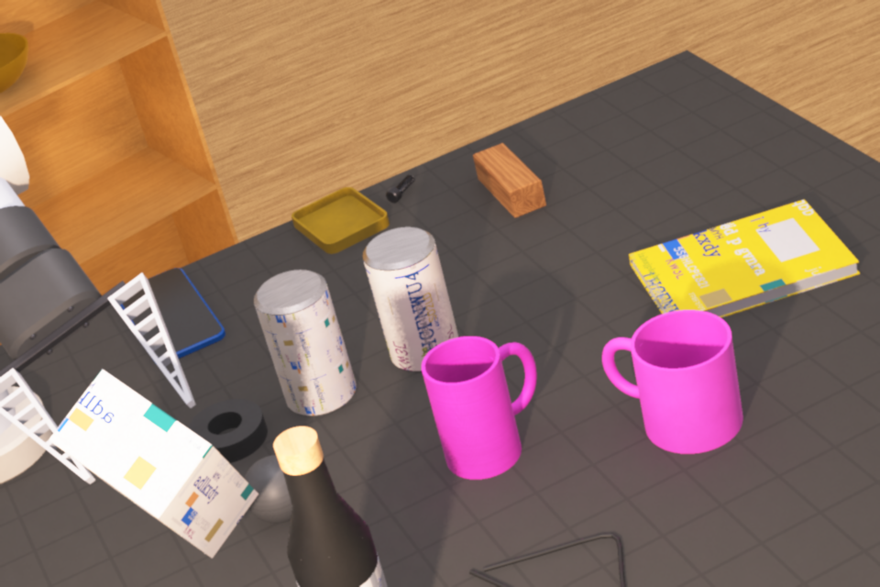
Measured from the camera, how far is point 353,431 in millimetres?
1531

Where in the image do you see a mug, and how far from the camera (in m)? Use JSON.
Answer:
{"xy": [683, 394], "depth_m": 1.379}

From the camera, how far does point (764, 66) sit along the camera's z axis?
3.716 metres

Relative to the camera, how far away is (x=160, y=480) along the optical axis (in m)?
1.163

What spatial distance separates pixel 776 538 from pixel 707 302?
30.4 centimetres

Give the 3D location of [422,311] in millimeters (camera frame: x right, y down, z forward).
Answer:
(-16, 16, 1542)

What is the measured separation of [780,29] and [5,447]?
104.44 inches

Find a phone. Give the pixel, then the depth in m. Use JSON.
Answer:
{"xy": [179, 314], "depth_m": 1.736}

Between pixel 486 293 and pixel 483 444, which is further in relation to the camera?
pixel 486 293

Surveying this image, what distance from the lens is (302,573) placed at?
118.8cm

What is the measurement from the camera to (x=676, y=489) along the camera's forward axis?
1381mm

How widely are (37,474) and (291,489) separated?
494 mm

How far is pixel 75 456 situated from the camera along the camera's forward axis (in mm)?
1174

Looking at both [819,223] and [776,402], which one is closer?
[776,402]

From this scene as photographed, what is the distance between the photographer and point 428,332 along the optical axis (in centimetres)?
155.5

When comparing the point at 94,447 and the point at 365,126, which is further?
the point at 365,126

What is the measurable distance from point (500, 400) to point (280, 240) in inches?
19.40

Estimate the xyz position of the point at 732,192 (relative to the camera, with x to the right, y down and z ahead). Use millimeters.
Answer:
(293, -101, 1724)

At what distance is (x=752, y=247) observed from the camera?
1613 millimetres
